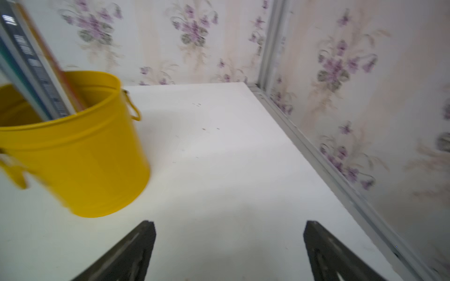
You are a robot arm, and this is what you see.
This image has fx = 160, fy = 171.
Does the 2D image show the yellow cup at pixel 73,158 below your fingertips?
No.
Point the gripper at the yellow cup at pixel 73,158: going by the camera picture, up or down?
The answer is up.
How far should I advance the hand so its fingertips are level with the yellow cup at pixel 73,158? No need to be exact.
Something like 0.06 meters.
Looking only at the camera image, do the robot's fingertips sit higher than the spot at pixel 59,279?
Yes.
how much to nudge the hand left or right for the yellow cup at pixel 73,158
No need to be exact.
From here, 0.14 meters left.
